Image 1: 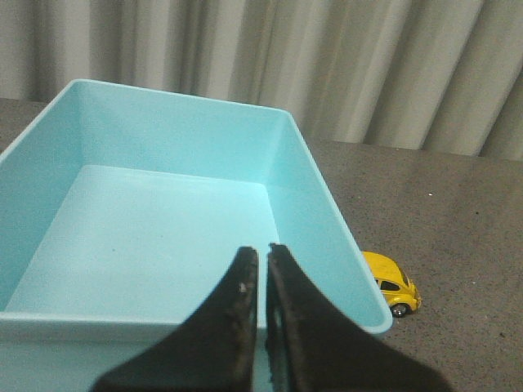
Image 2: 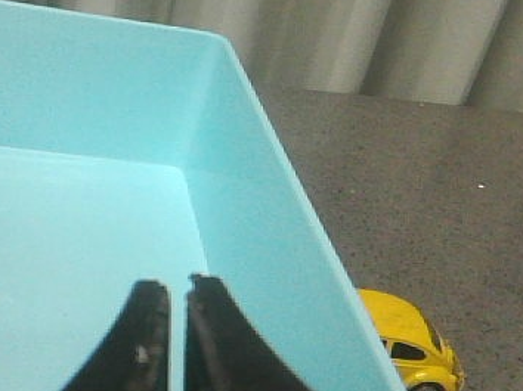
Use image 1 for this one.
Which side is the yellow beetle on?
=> right
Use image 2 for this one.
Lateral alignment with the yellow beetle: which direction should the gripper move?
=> right
